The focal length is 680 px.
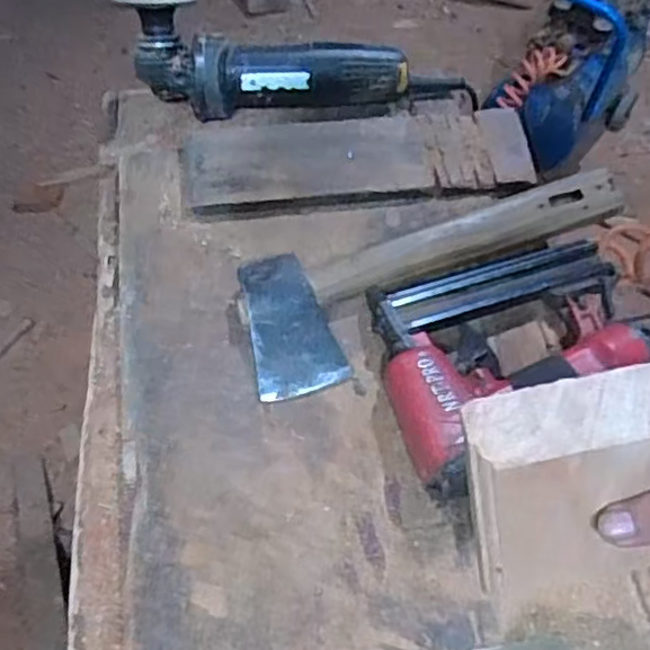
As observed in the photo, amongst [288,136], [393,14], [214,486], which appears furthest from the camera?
[393,14]

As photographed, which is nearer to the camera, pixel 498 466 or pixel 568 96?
pixel 498 466

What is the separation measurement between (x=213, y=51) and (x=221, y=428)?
1.199 ft

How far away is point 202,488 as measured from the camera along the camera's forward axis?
0.49m

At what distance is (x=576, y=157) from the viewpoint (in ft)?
5.84

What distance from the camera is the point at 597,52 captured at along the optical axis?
1.50 meters

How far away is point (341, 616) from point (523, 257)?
31.9 cm

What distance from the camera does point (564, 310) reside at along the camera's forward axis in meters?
0.57

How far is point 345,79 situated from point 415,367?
33.4 centimetres

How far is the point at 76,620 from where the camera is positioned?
46.7 cm

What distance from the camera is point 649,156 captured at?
1835 millimetres

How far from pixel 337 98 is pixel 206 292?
0.26 metres

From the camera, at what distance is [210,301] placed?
1.869 feet

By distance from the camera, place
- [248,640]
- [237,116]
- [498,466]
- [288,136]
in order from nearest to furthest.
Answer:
[498,466] → [248,640] → [288,136] → [237,116]

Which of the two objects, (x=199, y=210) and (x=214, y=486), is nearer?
(x=214, y=486)

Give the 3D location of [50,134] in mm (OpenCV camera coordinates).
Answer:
(-770, -533, 1921)

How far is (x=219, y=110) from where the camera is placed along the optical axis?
68.7 cm

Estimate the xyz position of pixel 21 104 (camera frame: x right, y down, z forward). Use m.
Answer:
(-0.873, -0.636, 1.975)

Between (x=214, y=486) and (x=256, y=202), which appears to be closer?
(x=214, y=486)

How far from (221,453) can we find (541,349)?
268mm

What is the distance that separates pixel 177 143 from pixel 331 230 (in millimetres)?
184

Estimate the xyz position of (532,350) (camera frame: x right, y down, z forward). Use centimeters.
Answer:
(16.7, 2.1, 55.3)

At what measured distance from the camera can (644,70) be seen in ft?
6.67
